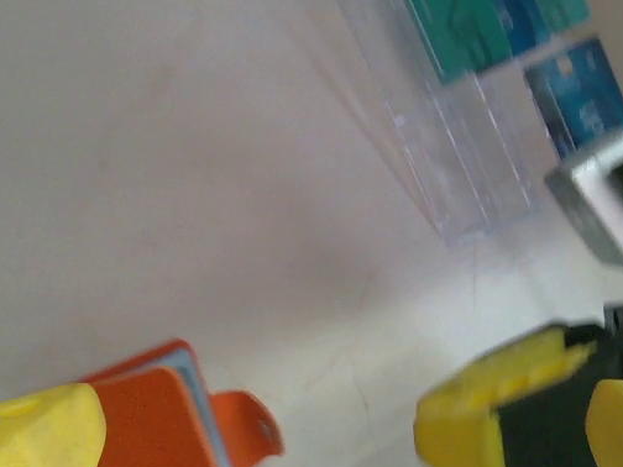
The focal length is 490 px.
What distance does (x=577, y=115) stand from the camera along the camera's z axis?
0.336 meters

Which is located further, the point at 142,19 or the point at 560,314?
the point at 560,314

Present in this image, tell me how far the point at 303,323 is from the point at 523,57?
0.242m

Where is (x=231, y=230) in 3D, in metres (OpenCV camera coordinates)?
(-0.041, -0.002, 0.255)

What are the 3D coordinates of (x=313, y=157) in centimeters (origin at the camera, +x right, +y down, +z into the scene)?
(0.1, -4.7, 29.7)

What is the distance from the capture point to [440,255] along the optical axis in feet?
1.138

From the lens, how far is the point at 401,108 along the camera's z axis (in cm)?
35.7

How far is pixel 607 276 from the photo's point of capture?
1.636ft

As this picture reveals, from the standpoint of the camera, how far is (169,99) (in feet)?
0.821

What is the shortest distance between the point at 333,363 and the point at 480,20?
24.8 cm

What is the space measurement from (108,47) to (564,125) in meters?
0.299

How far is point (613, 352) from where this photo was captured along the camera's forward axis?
0.135 meters

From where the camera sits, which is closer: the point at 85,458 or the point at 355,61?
the point at 85,458

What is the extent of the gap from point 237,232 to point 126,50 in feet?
0.347

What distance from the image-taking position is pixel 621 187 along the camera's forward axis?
14.3 cm

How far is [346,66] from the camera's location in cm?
33.3

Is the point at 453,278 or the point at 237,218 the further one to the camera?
the point at 453,278

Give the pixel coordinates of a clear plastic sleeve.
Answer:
(433, 140)
